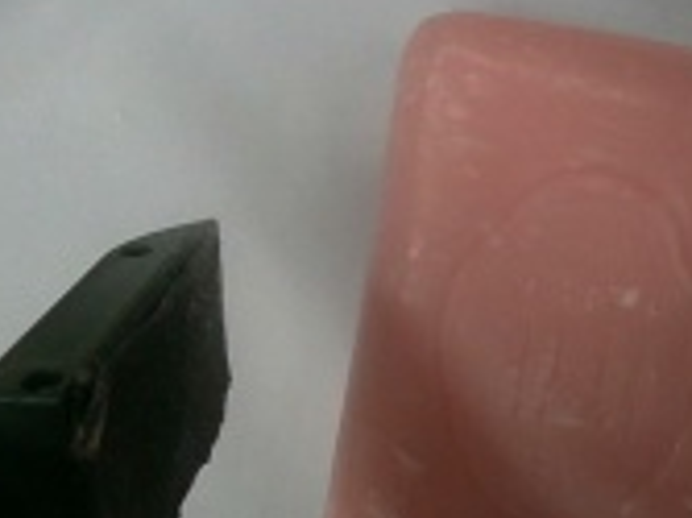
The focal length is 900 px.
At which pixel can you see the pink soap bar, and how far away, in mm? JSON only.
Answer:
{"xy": [582, 441], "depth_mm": 105}

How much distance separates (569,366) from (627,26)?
5.6 centimetres

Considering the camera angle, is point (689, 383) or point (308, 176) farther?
point (308, 176)

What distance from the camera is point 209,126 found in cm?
14.1

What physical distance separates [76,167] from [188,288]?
0.062m

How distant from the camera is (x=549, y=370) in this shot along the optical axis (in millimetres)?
105

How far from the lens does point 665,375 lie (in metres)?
0.103

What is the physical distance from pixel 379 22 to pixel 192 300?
0.206ft

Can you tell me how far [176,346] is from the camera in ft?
0.290

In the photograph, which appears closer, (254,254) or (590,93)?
(590,93)

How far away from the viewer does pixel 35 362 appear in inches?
2.85

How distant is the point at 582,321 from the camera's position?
10.4 cm

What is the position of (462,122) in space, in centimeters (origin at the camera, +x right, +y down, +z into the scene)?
(1.4, -1.6, 10.7)

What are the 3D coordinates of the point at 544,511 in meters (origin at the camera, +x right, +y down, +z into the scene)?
(0.024, 0.030, 0.106)

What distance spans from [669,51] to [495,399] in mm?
47

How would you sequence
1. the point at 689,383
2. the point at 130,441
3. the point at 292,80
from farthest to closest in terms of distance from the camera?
the point at 292,80
the point at 689,383
the point at 130,441

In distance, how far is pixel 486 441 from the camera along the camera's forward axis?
0.352 feet

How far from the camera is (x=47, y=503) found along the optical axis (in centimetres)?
6.9
